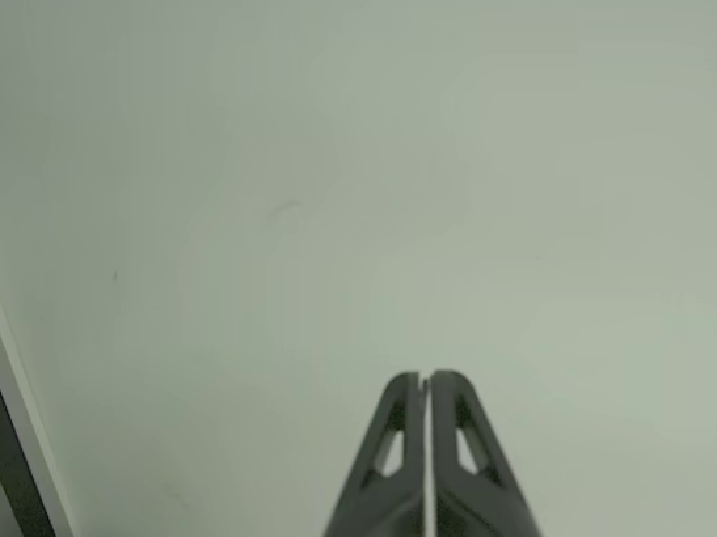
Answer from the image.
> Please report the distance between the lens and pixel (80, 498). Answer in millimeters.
Close to 776 mm.
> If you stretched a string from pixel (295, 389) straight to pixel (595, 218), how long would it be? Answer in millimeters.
It's about 354 mm.
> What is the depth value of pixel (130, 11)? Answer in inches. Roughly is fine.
Approximately 22 in.
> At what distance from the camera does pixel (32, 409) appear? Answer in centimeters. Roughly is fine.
I'd say 72 cm.
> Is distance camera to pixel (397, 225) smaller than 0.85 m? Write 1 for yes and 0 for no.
1
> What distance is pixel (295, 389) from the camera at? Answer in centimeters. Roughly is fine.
Roughly 69 cm.
